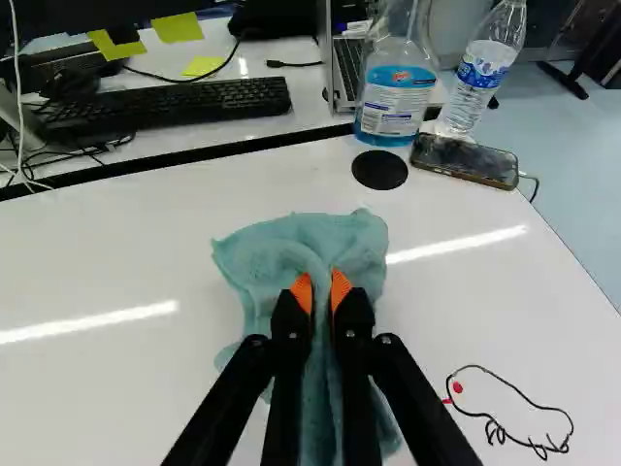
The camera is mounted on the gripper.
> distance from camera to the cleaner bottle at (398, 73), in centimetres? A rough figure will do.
about 31 centimetres
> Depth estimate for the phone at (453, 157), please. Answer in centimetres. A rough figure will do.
about 37 centimetres
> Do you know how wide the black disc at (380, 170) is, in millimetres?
about 91 millimetres
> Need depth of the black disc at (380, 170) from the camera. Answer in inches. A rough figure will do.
about 15 inches
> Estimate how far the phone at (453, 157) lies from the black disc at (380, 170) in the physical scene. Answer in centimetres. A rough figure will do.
about 12 centimetres
